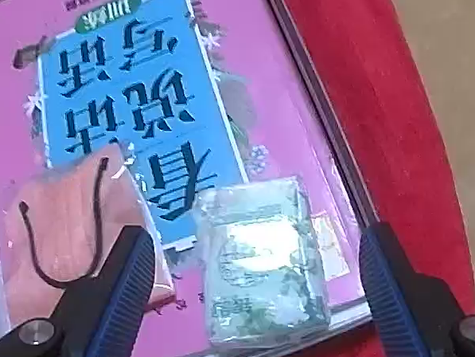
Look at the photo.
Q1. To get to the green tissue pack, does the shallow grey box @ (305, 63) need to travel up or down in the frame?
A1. Down.

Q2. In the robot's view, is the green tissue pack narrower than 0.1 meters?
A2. Yep.

